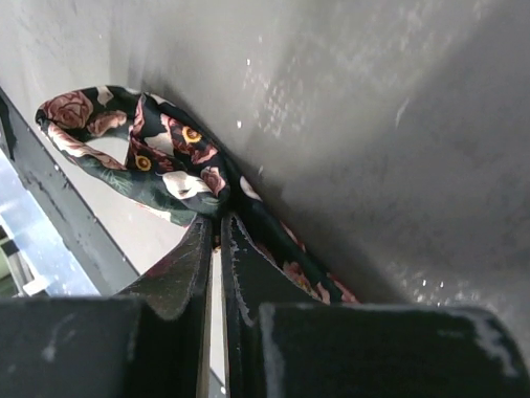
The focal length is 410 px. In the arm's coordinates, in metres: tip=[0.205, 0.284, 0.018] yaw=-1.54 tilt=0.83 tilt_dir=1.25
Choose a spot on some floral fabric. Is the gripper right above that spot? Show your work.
Floral fabric: at (174, 172)
Where the gripper would land: (232, 209)
Error right in the picture ≈ -0.011 m
Error up in the picture ≈ 0.019 m
Picture right, in the arm's axes = (cos(yaw), sin(yaw)) = (cos(-1.54), sin(-1.54)) = (0.031, -1.000)
Picture up, in the arm's axes = (-sin(yaw), cos(yaw)) = (1.000, 0.031)
Move = error right * picture right + error up * picture up = -0.011 * (0.031, -1.000) + 0.019 * (1.000, 0.031) = (0.019, 0.012) m
Goal = tip + move = (0.205, 0.284) + (0.019, 0.012) = (0.224, 0.296) m
Distance to move = sqrt(0.019^2 + 0.012^2) = 0.022 m
Lined up (within 0.02 m)? 0.022 >= 0.02, so no
